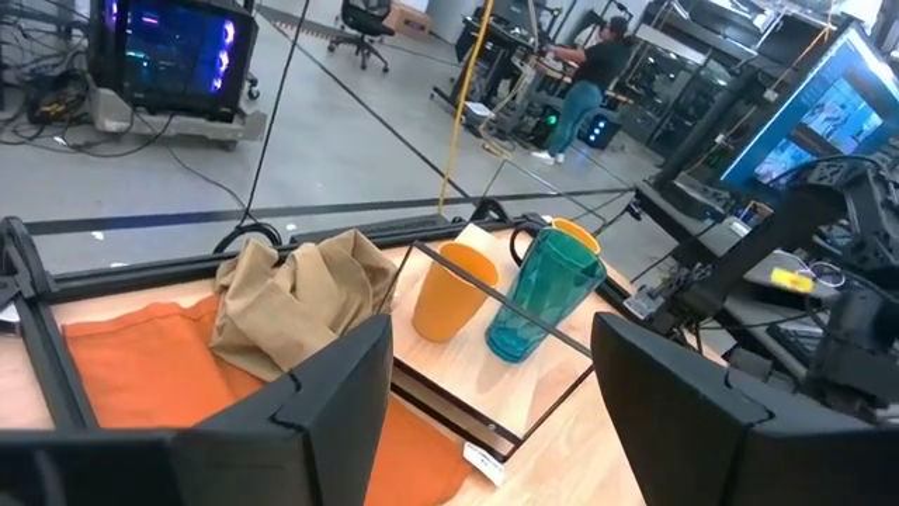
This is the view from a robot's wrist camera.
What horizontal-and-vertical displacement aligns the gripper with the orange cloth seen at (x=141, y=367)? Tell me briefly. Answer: That's 28.6 centimetres left and 17.2 centimetres down.
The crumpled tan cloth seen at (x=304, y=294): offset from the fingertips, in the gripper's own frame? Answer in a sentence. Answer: The gripper should go 16.0 centimetres left, 13.4 centimetres down and 31.5 centimetres forward.
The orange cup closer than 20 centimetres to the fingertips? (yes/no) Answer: No
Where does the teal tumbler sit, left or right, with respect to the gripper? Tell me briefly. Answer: From what I can see, right.
